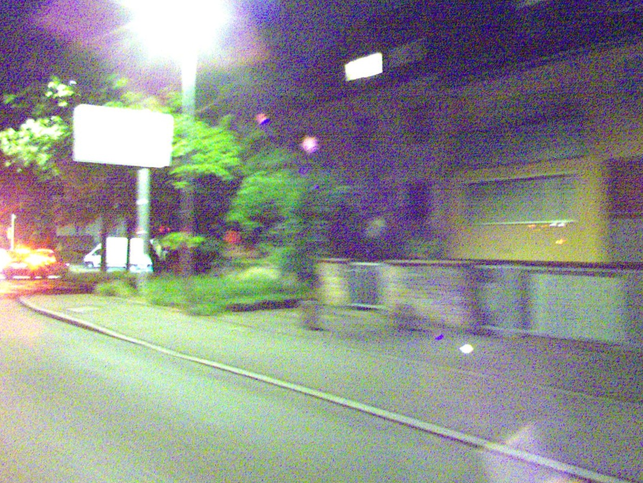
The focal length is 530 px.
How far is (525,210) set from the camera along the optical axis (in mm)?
15153

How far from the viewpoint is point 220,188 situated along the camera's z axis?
1527cm

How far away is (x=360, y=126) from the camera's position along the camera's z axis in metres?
21.3

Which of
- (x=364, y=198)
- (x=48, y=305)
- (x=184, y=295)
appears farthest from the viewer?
(x=364, y=198)

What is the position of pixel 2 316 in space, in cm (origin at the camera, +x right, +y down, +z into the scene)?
(-650, 148, 1131)

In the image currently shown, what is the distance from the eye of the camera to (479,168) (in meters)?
15.9

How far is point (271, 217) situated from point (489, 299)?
21.4ft

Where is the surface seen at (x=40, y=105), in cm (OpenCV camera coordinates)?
(-1112, -526, 2161)

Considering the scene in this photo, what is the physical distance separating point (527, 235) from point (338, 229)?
217 inches

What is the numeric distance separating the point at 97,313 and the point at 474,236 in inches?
418

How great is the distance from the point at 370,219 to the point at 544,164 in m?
5.43

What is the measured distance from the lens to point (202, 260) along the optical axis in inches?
652

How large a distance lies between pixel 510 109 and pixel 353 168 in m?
6.74

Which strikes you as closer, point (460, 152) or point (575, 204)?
point (575, 204)

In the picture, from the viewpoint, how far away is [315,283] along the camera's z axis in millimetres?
12837

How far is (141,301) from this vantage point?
41.4 ft

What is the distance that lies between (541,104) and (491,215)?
11.8 feet

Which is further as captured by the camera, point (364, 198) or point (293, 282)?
point (364, 198)

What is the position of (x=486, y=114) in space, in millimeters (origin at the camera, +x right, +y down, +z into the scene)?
(5366, -4002, 17010)

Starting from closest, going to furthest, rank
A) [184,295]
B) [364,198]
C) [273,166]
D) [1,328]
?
[1,328]
[184,295]
[273,166]
[364,198]

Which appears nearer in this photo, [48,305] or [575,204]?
[48,305]

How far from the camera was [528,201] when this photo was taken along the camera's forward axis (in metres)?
15.1

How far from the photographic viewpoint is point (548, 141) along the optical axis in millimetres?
14327
